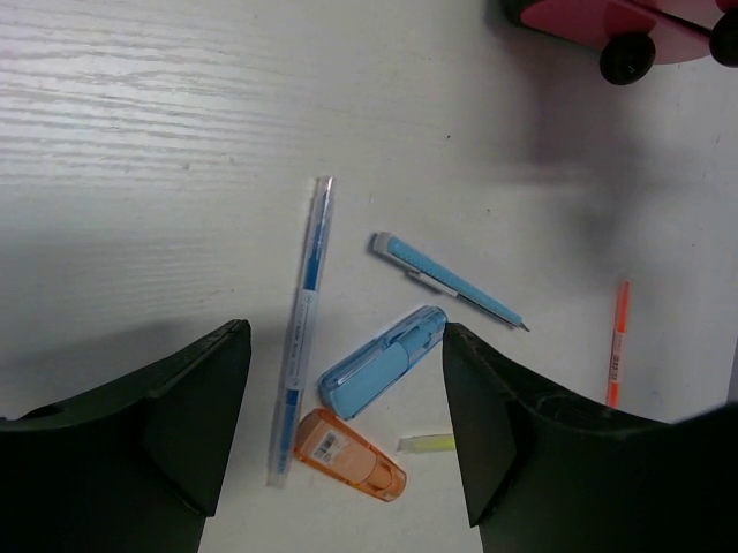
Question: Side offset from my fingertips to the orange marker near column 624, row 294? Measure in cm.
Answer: Right 24.0 centimeters

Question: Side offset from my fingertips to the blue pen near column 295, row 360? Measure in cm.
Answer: Left 2.6 centimeters

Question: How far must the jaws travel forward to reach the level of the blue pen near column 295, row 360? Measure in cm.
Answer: 2.8 centimeters

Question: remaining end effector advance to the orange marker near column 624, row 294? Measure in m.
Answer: 0.165 meters

